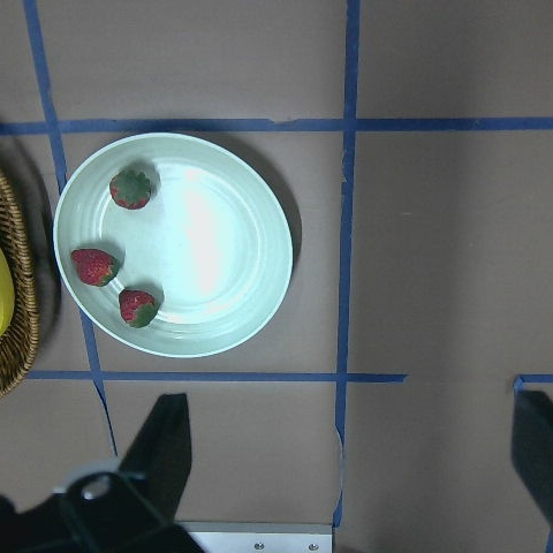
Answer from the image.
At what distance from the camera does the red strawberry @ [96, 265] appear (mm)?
446 millimetres
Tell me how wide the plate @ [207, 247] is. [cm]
19.5 centimetres
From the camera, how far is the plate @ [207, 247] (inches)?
18.2 inches
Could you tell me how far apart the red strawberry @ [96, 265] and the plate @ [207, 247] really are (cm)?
9.2 centimetres
